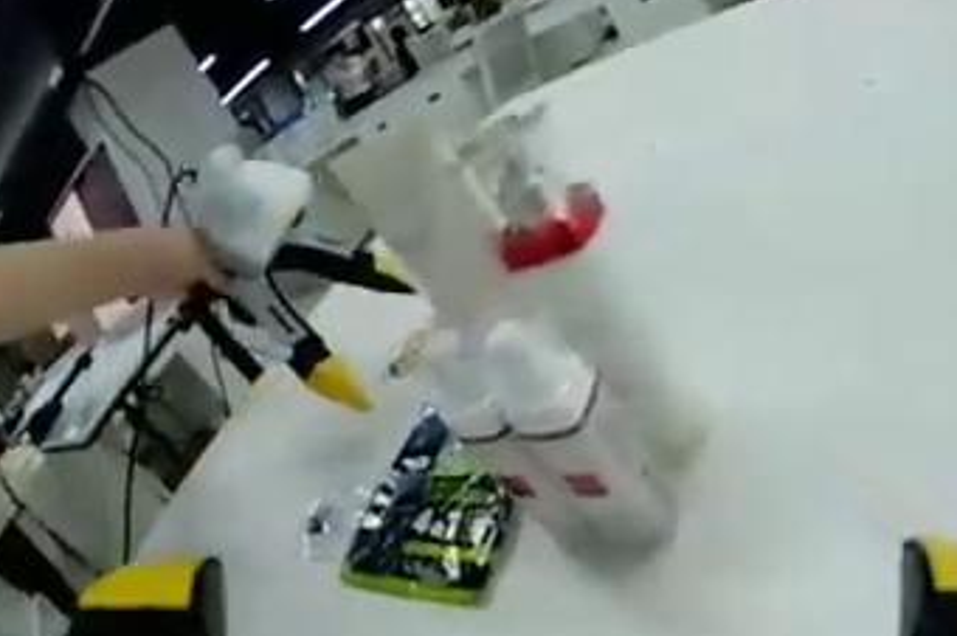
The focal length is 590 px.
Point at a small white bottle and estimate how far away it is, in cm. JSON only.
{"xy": [569, 420], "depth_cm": 19.3}
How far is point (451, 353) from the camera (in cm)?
20.3
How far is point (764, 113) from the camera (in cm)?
51.9
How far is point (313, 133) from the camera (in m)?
3.397
